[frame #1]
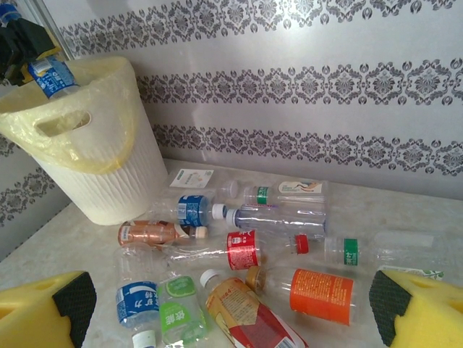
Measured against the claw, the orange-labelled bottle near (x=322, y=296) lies right.
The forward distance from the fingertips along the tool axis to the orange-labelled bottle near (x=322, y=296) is 0.188 m.
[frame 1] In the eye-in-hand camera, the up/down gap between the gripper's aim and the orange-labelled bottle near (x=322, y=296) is 0.219 m down.
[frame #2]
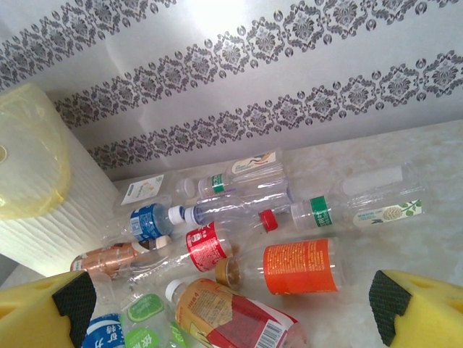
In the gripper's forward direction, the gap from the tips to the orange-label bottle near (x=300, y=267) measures 0.165 m.
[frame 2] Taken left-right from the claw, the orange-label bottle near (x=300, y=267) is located 0.074 m to the right.
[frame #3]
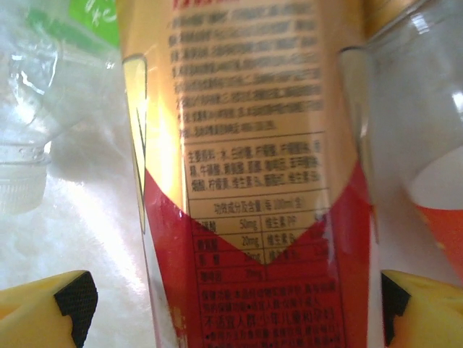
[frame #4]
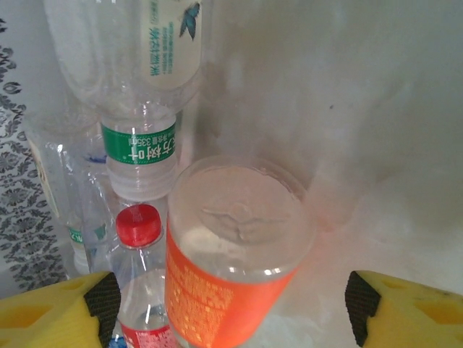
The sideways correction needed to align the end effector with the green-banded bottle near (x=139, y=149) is 0.048 m to the left.
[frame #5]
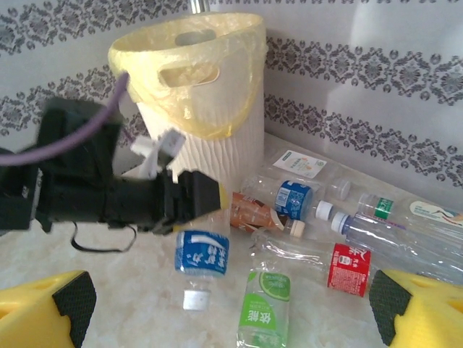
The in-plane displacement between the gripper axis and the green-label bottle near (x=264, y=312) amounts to 0.038 m to the right and 0.213 m down.
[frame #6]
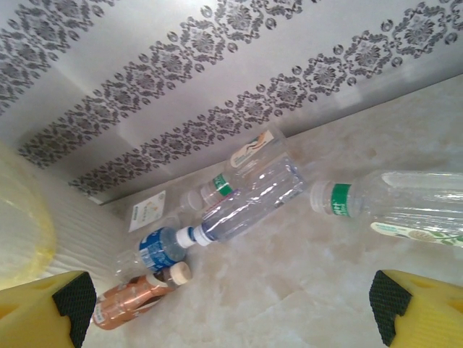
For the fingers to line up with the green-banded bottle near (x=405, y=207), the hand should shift 0.190 m to the right.
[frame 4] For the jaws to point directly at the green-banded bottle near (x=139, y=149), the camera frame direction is up.
